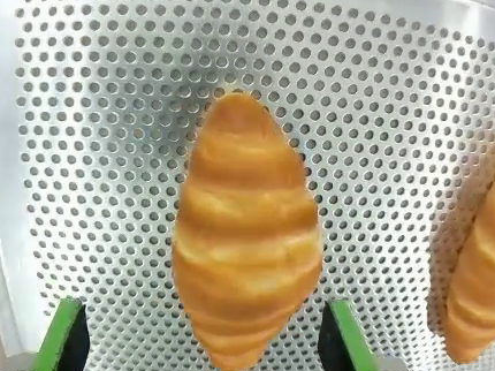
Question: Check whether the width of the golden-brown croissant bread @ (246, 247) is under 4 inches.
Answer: yes

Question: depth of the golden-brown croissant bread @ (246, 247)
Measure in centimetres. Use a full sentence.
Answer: The distance from the camera to the golden-brown croissant bread @ (246, 247) is 16.3 centimetres.

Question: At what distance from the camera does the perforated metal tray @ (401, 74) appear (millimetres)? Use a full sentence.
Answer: The camera is separated from the perforated metal tray @ (401, 74) by 176 millimetres.

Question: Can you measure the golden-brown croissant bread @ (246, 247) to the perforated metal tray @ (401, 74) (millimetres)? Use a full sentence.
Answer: The distance separating the golden-brown croissant bread @ (246, 247) and the perforated metal tray @ (401, 74) is roughly 109 millimetres.

